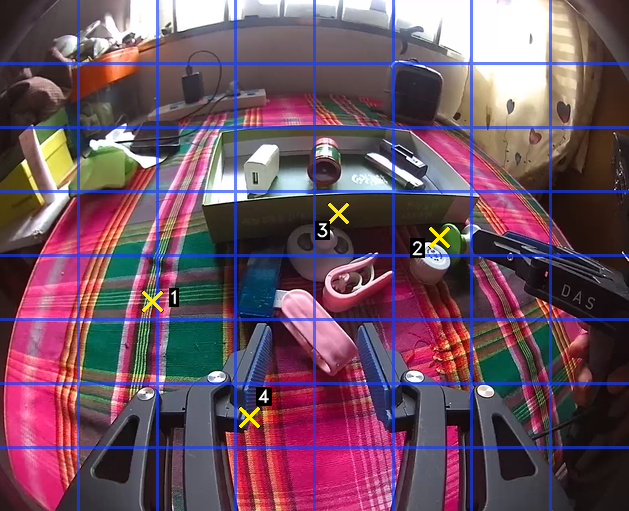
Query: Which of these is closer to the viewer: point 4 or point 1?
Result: point 4
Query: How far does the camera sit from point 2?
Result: 179 mm
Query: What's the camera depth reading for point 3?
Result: 176 mm
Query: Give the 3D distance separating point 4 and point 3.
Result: 143 mm
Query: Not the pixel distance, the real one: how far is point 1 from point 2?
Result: 219 mm
